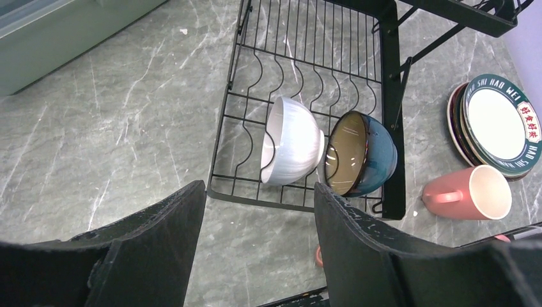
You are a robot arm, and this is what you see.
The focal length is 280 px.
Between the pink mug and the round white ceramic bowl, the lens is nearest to the round white ceramic bowl.
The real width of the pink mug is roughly 7.7 centimeters.
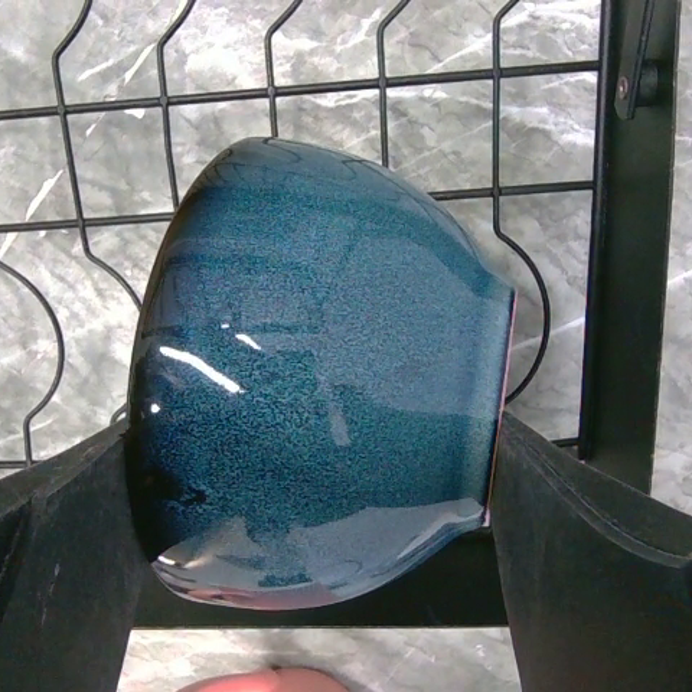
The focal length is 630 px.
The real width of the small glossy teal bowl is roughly 7.3 centimeters.
